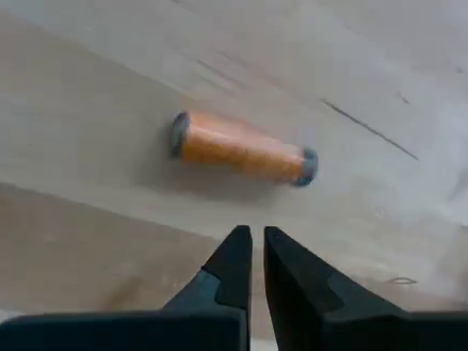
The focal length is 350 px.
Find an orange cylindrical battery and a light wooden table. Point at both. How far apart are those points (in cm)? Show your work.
Orange cylindrical battery: pixel (242, 147), depth ≈ 12.0 cm
Light wooden table: pixel (17, 108), depth ≈ 9.6 cm
Offset across the image ≈ 6.4 cm
Depth offset = 12.0 − 9.6 = 2.4 cm
Straight-line distance = √(offset across the image² + depth offset²) = √(6.4² + 2.4²) = 6.8 cm
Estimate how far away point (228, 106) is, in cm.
11.8
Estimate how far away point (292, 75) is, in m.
0.122
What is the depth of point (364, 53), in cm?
12.9
